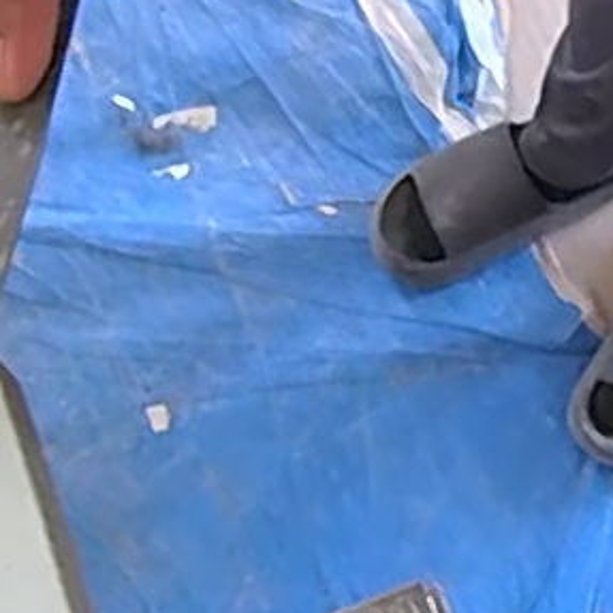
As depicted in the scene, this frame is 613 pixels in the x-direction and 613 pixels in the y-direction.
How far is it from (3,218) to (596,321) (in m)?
0.845

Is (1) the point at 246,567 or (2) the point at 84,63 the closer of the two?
(1) the point at 246,567

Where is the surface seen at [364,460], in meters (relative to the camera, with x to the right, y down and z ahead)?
(0.052, 0.136, 1.063)

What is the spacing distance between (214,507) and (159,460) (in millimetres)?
64

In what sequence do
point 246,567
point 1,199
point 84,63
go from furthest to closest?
point 84,63 > point 246,567 > point 1,199

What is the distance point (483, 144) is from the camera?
110.1 cm

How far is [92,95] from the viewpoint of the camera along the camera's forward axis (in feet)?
3.918

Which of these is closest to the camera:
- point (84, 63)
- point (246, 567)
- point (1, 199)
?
point (1, 199)

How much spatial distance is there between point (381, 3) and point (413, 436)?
432mm

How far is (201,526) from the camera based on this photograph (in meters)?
1.063

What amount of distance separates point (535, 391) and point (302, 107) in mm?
351

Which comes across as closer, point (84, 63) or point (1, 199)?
point (1, 199)

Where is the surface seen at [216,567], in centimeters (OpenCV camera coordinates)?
(-7.6, 22.5, 105.4)

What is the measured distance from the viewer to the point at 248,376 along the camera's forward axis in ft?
3.582

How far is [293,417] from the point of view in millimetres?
1083

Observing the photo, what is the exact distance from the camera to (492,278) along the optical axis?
111.3 cm

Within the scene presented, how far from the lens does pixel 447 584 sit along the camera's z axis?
1.038 meters

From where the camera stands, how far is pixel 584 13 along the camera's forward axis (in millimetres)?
921

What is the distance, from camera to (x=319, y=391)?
1084 mm

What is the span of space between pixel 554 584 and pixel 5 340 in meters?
0.538

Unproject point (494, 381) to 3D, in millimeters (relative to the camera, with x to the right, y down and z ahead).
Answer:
(170, 67, 1074)

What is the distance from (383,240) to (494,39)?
0.807 feet
